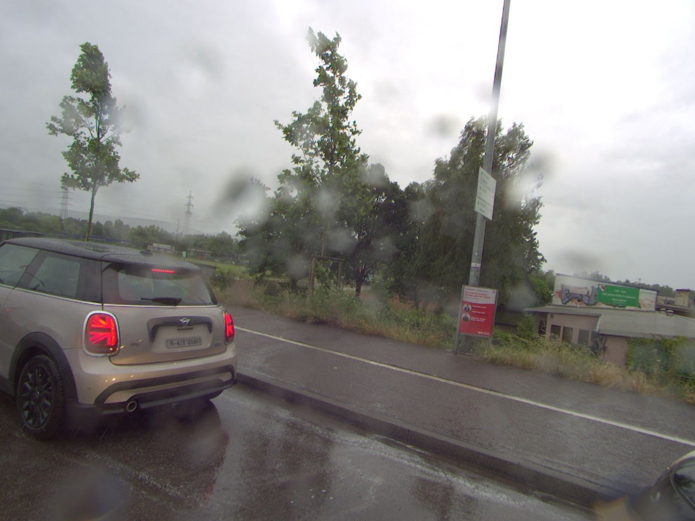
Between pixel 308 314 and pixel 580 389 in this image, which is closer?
pixel 580 389

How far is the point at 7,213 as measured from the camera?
19772 millimetres

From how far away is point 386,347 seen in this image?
7.94 meters

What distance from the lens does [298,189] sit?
1077 cm

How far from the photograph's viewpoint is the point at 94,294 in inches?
129

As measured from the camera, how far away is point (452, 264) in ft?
108

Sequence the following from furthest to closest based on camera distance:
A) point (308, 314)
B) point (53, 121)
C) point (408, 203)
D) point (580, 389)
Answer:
point (408, 203)
point (53, 121)
point (308, 314)
point (580, 389)

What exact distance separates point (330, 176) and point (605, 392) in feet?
25.1

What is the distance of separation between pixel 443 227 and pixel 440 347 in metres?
24.1

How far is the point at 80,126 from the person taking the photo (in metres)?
16.8

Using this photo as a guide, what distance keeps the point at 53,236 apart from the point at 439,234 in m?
24.0

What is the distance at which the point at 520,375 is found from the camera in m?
6.87

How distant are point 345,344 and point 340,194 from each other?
18.9 ft

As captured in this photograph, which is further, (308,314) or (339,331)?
(308,314)

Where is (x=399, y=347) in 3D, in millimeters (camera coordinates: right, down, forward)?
(975, 1563, 7912)

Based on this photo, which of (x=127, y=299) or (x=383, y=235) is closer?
(x=127, y=299)

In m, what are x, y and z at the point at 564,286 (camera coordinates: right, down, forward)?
(26.05, 3.03, 51.28)

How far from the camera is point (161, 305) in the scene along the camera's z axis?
11.6ft

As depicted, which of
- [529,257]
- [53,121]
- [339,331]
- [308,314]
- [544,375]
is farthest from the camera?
[529,257]

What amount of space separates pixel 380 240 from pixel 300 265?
8.29 m

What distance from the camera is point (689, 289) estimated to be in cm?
5175

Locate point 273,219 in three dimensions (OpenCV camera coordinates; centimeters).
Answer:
(-767, -416, 4485)

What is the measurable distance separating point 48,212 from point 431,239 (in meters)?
26.0
